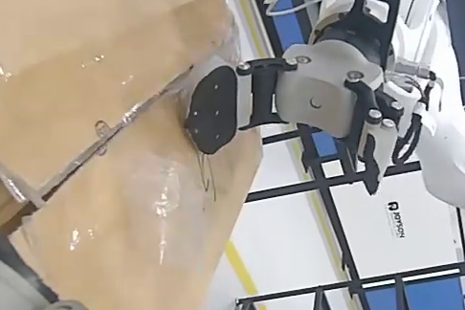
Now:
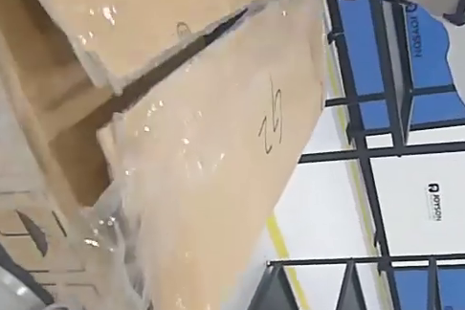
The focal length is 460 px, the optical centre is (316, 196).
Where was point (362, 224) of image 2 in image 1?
[328, 250]
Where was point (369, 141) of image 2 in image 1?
[325, 168]
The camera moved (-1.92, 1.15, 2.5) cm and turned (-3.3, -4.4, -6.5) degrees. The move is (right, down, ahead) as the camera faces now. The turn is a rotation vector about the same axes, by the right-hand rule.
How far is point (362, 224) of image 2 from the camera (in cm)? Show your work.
Same point in image 1: (328, 250)
Lens distortion: small
Corrected for the turn = (328, 250) rotated by (3.3, 4.4, 6.5) degrees = (359, 227)
Parallax in x = 359 - 362 = -3 px, too small to triangulate
Depth by eye ≈ 357.7 cm
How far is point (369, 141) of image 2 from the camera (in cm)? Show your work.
Same point in image 1: (325, 168)
Lens distortion: small
Corrected for the turn = (325, 168) rotated by (3.3, 4.4, 6.5) degrees = (365, 144)
Parallax in x = 365 - 369 = -4 px, too small to triangulate
Depth by eye ≈ 367.6 cm
